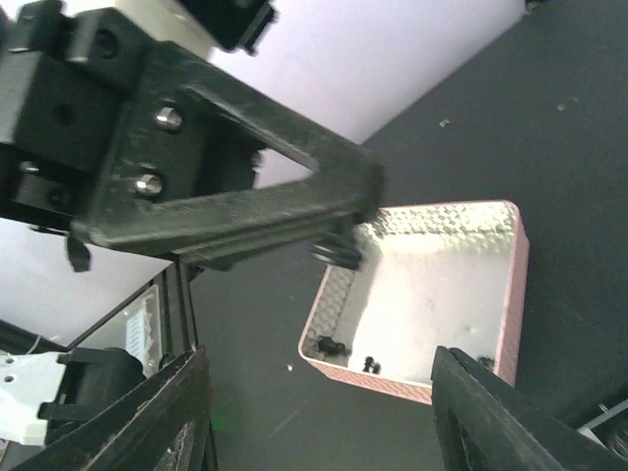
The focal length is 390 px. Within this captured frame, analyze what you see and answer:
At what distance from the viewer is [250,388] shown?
1.371 ft

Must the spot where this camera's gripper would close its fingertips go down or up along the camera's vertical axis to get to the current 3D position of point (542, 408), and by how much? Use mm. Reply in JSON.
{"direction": "down", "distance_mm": 89}

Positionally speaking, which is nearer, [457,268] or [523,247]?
[523,247]

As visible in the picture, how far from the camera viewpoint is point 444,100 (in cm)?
54.5

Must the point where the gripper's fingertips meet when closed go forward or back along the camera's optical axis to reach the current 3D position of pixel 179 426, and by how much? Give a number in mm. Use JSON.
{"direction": "back", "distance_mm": 21}

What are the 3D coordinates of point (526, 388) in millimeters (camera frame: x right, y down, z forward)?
(160, 112, 282)

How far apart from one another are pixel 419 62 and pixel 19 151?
640 millimetres

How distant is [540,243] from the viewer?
0.342 meters

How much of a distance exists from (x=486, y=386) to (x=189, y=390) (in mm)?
57

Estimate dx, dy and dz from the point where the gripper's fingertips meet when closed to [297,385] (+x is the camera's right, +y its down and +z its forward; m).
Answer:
(-0.015, 0.117, 0.293)

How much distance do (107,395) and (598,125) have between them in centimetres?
53.8

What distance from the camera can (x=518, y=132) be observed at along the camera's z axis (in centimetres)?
43.5

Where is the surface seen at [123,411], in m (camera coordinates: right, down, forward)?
(-0.031, 0.029, 0.062)

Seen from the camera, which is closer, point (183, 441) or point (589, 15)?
point (183, 441)

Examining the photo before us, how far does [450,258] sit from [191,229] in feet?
1.069

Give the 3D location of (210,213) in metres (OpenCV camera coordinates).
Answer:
(-0.027, -0.006, 0.104)

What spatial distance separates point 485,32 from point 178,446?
2.451 feet

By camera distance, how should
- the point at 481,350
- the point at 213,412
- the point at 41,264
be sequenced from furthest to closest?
the point at 41,264, the point at 213,412, the point at 481,350

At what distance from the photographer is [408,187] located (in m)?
0.476

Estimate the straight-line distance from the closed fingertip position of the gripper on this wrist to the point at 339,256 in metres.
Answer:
0.029

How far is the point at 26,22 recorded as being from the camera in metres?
0.105

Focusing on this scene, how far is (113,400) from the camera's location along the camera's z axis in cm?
33.6

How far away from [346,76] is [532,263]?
1.327 feet

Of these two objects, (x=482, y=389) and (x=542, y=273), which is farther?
(x=542, y=273)

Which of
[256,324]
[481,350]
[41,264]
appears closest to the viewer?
[481,350]

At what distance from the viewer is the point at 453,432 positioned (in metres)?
0.081

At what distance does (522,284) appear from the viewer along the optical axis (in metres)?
0.318
